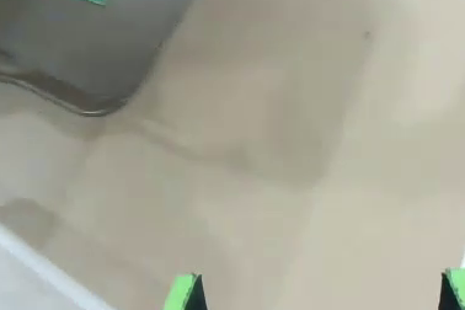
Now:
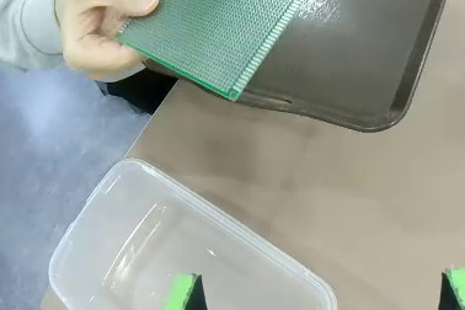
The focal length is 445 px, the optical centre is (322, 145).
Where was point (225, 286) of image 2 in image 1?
out of view
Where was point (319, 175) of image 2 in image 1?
[159, 174]
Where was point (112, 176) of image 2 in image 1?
out of view
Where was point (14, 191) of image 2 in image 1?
out of view
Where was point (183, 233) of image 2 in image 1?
out of view
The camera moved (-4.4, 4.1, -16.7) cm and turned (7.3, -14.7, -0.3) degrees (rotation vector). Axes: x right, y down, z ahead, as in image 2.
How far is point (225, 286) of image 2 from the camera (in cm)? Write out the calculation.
In image 1: out of view, so can't triangulate
Depth by eye ≈ 54.2 cm
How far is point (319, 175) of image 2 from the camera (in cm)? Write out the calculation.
In image 1: (159, 174)
Lens distortion: too large to triangulate
Depth by eye ≈ 59.4 cm
